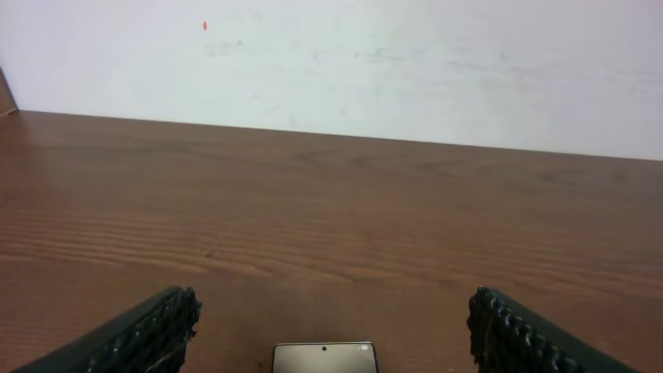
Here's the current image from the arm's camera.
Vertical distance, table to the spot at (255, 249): 0.0 inches
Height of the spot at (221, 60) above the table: 4.4 inches
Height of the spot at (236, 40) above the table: 5.7 inches
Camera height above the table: 9.5 inches
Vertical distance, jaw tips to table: 6.4 inches
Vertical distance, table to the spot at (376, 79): 4.1 inches
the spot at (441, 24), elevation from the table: 7.7 inches
